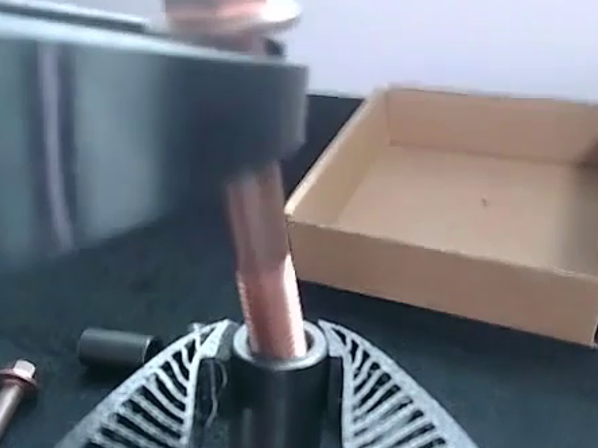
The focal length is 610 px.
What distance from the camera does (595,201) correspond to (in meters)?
0.345

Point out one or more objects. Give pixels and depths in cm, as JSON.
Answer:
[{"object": "bolt shaft", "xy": [264, 276], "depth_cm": 10.9}, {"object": "black sleeve", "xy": [278, 427], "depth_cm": 11.8}]

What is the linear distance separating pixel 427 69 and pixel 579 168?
139 mm

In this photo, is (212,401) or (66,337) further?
(66,337)

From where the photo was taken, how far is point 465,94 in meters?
0.384

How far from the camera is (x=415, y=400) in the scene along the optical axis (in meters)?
0.102

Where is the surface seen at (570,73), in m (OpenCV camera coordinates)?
(0.183, -0.102, 0.420)

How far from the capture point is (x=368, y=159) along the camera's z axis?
39.0 centimetres

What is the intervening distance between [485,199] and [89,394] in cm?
23.7

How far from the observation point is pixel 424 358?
273 mm

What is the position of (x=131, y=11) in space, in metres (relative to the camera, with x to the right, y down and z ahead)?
(-0.145, -0.183, 0.532)

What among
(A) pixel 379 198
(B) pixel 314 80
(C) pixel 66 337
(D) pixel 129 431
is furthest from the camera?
(B) pixel 314 80

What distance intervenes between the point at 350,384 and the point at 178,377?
0.102 feet

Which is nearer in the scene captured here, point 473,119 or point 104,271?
point 104,271

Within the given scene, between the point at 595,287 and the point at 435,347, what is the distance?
0.071 meters

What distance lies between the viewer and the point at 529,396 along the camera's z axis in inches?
9.95

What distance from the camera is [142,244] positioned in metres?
0.355

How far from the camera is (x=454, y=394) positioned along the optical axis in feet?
0.841
